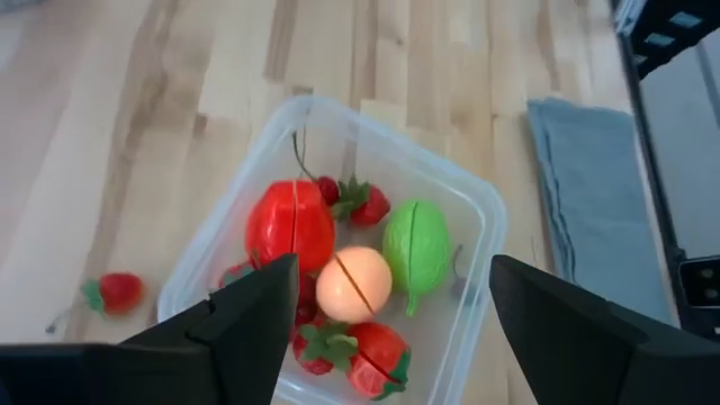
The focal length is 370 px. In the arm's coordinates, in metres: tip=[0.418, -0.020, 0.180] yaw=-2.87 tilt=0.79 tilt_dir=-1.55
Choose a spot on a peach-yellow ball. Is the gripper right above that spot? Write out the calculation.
Peach-yellow ball: pixel (353, 285)
Spot straight below the gripper: (329, 317)
Gap right in the image ~ 0.011 m
Gap up in the image ~ 0.018 m
Image right, in the arm's axes = (cos(yaw), sin(yaw)) = (cos(-2.87), sin(-2.87)) = (-0.963, -0.268)
Image up, in the arm's axes = (-sin(yaw), cos(yaw)) = (0.268, -0.963)
Move = gap right * image right + gap up * image up = 0.011 * (-0.963, -0.268) + 0.018 * (0.268, -0.963) = (-0.006, -0.020) m
Target = tip + move = (0.418, -0.020) + (-0.006, -0.020) = (0.412, -0.040) m
Distance to move = sqrt((-0.006)**2 + (-0.020)**2) = 0.021 m
Lined up (within 0.02 m)? 0.021 >= 0.02, so no
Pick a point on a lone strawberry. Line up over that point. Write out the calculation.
Lone strawberry: pixel (115, 291)
Spot straight below the gripper: (329, 317)
Gap right in the image ~ -0.130 m
Gap up in the image ~ 0.014 m
Image right, in the arm's axes = (cos(yaw), sin(yaw)) = (cos(-2.87), sin(-2.87)) = (-0.963, -0.268)
Image up, in the arm's axes = (-sin(yaw), cos(yaw)) = (0.268, -0.963)
Move = gap right * image right + gap up * image up = -0.130 * (-0.963, -0.268) + 0.014 * (0.268, -0.963) = (0.129, 0.021) m
Target = tip + move = (0.418, -0.020) + (0.129, 0.021) = (0.547, 0.001) m
Distance to move = sqrt(0.129**2 + 0.021**2) = 0.131 m
Lined up before moving (within 0.02 m)? 0.131 >= 0.02, so no
